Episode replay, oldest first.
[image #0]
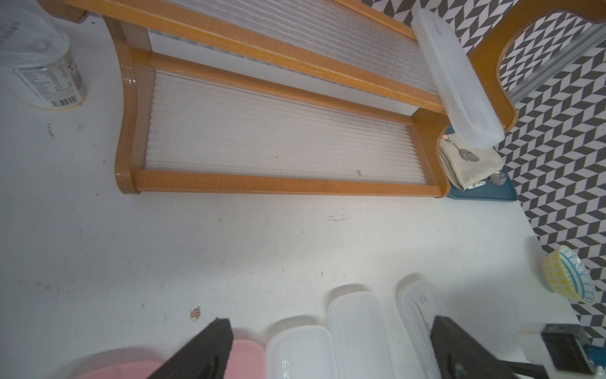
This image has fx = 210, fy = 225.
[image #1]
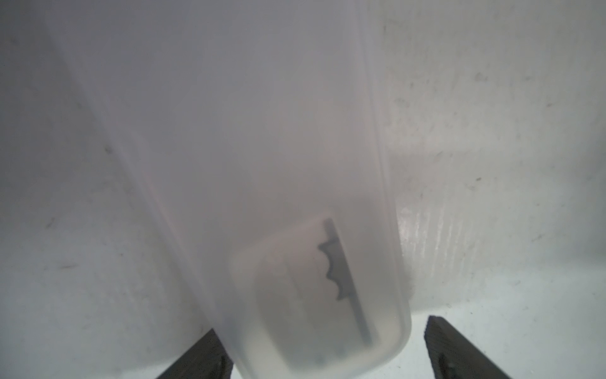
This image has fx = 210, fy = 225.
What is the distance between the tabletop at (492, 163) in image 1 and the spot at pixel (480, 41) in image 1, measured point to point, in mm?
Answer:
Estimated: 46 mm.
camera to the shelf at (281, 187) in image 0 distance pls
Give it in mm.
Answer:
I'd say 284 mm.
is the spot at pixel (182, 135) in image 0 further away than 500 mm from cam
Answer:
No.
